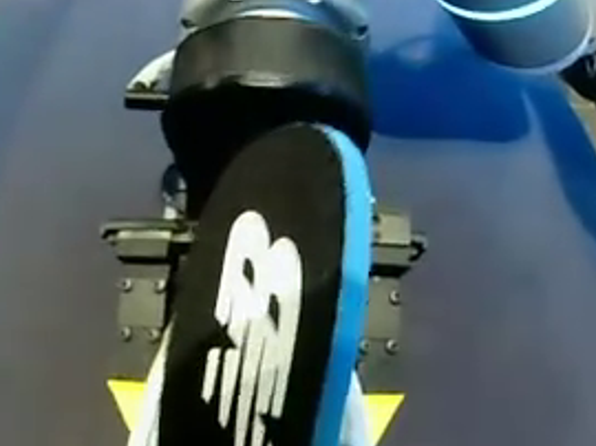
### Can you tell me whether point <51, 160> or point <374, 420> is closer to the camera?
Point <374, 420> is closer to the camera.

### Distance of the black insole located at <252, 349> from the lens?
Its depth is about 10.2 cm.

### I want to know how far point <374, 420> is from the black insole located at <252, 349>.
roughly 8.8 cm

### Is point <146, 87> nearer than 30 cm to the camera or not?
Yep.

